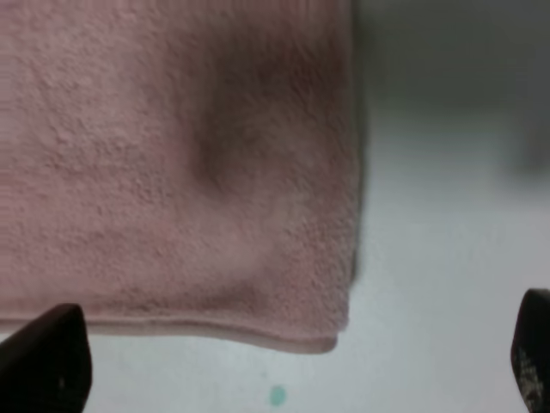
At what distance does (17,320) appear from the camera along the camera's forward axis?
0.185 meters

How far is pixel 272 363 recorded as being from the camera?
7.34 inches

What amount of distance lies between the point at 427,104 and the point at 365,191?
3.1 centimetres

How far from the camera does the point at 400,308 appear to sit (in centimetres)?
17.2

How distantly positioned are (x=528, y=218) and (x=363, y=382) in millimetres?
77

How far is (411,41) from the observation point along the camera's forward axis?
0.148 meters

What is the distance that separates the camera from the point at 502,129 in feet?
0.494

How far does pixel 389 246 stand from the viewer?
0.546ft

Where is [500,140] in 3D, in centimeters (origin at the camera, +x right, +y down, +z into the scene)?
(6.5, -1.8, 15.1)

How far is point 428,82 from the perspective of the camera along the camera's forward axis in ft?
0.492

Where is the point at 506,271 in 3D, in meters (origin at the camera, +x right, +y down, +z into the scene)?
(0.072, 0.021, 0.163)

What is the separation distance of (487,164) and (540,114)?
1.9 centimetres

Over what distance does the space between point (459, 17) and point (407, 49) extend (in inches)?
0.61

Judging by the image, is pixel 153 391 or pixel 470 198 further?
pixel 153 391

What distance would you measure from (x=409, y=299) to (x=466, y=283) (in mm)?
18

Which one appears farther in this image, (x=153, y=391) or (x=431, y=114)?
(x=153, y=391)

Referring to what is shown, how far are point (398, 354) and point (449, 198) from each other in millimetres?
57

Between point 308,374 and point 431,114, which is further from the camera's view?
point 308,374

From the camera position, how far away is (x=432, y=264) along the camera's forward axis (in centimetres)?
16.6

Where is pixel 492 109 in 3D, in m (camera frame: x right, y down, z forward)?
(0.062, -0.026, 0.149)

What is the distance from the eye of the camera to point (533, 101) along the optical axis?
14.7 cm
